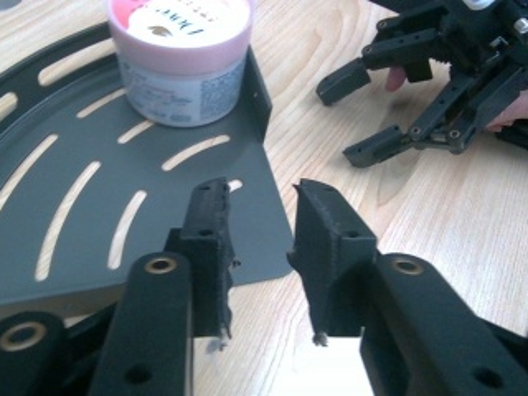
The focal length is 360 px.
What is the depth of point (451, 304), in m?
0.062
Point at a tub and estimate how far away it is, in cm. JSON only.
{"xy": [182, 58], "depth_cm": 21.4}
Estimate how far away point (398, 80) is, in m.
0.279
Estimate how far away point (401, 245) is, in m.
0.236
